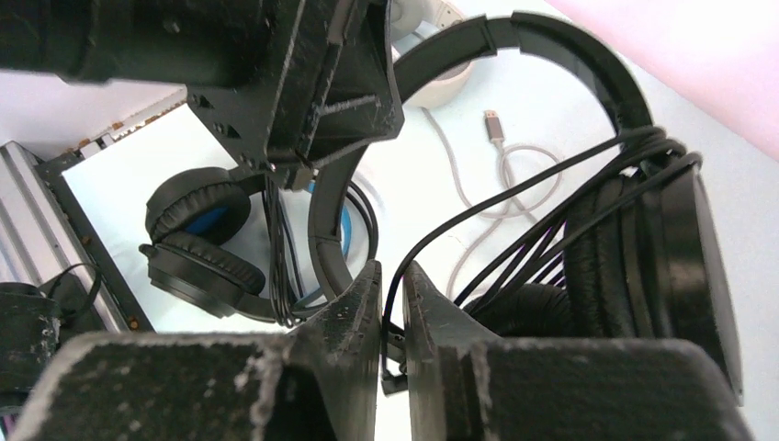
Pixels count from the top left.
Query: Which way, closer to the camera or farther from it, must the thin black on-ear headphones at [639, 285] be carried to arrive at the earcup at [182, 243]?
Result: Farther.
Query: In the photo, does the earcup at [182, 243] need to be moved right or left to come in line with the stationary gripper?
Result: Right.
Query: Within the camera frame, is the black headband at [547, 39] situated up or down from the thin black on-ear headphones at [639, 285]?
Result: Up.
